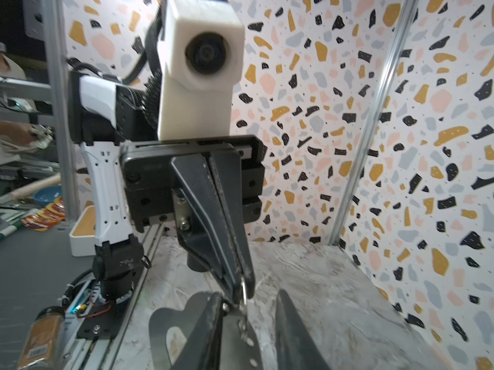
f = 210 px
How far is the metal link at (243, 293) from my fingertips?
roughly 0.006 metres
